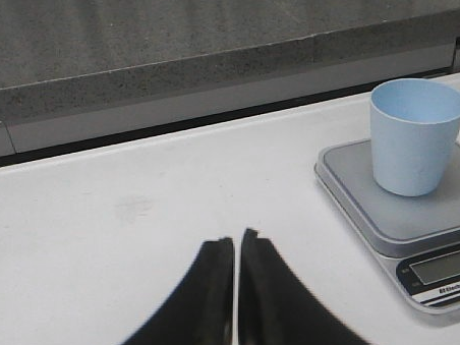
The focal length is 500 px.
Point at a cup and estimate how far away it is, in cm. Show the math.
Location: (417, 113)
Opposite edges: (418, 78), (418, 194)
Apparent size = 194 - 78 = 116 px
Real size ≈ 10.1 cm
Distance = focal length * real size / apparent size = 500 * 10.1 / 116 = 43.5 cm
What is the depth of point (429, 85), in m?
0.433
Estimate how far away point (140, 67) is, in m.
0.564
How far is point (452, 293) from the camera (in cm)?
37.2
